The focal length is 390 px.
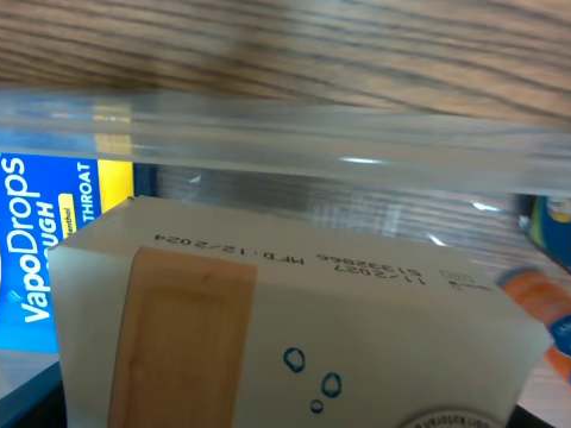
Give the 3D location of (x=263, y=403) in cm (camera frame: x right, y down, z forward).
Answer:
(-0.4, 3.1, 6.3)

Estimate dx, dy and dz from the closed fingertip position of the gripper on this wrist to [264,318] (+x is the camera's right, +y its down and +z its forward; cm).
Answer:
(0.4, -1.8, -3.5)

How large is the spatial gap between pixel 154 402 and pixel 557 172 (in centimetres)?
18.2

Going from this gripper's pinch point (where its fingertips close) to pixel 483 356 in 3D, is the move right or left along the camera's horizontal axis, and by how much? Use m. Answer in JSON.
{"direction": "right", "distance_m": 0.038}

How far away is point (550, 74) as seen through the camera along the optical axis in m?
0.159

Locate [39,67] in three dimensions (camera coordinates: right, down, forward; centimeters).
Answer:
(-9.8, -5.9, 14.7)

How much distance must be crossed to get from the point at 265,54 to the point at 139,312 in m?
0.120

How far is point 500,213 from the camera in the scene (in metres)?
0.183

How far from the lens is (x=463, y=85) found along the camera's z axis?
0.159 m

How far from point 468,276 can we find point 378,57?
0.106m

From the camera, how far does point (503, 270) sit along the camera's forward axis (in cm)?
19.7

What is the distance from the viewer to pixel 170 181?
0.169m

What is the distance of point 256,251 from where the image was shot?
0.067 metres

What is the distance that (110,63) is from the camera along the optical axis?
0.485 feet

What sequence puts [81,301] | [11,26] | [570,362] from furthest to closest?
[570,362], [11,26], [81,301]

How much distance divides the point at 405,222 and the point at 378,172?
0.029 metres

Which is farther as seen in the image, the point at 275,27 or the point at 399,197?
the point at 399,197

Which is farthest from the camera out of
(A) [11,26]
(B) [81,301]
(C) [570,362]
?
(C) [570,362]

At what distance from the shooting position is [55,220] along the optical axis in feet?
0.453

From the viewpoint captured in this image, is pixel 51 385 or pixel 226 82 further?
pixel 226 82

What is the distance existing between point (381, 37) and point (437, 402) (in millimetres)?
132

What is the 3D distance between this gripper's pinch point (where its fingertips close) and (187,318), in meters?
0.040

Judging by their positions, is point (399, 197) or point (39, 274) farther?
point (399, 197)

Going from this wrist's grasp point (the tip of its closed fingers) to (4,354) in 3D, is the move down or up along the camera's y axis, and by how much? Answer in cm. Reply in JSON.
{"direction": "down", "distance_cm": 3.3}

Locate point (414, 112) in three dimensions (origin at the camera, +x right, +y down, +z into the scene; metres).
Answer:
(0.053, -0.042, 0.163)

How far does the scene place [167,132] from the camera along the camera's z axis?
0.518 feet
